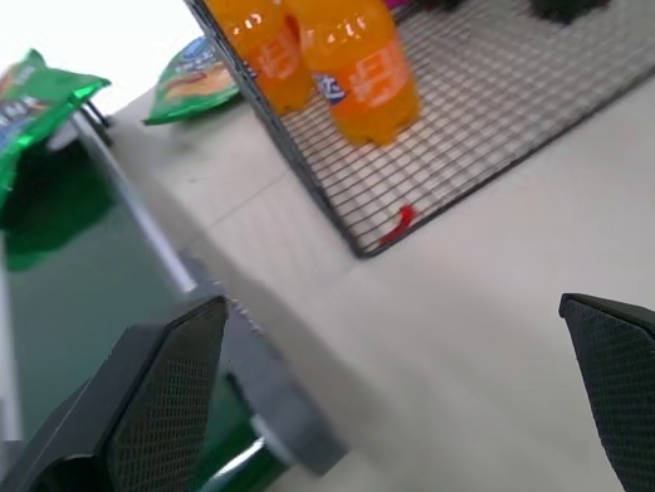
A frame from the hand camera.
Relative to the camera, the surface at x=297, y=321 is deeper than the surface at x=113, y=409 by 21.4 cm.
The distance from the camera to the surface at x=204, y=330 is 9.2 cm.
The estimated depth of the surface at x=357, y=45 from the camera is 30.7 cm.
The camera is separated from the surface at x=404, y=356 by 22.9 cm.
